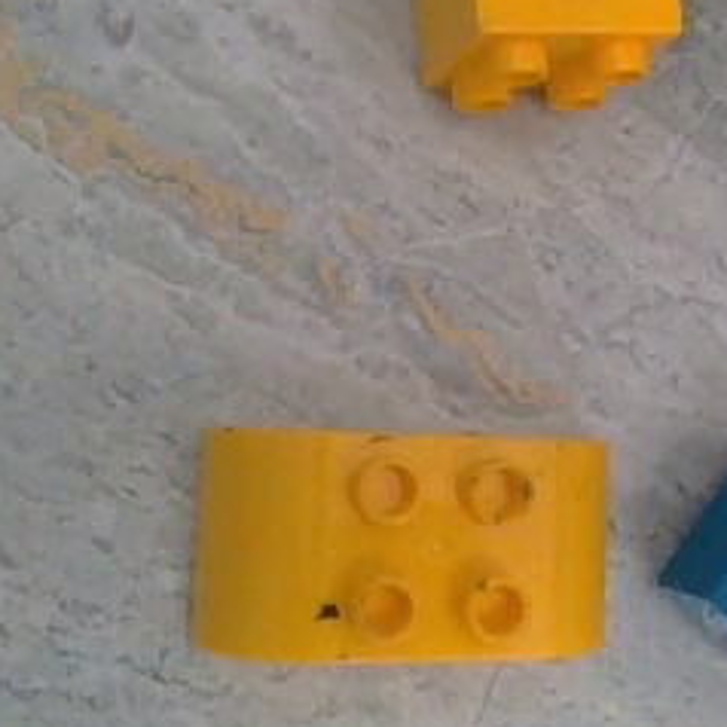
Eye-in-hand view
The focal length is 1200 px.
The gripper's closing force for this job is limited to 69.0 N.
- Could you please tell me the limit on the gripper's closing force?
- The closing force is limited to 69.0 N.
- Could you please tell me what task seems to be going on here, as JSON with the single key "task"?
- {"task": "picking up or sorting toy building bricks"}
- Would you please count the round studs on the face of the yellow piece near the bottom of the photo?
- There are four round studs on it.
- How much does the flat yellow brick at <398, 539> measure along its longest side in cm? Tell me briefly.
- Estimated 6.0 centimeters.
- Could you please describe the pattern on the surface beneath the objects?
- The surface is grey and stone-like, with rough veining and tan streaks running diagonally.
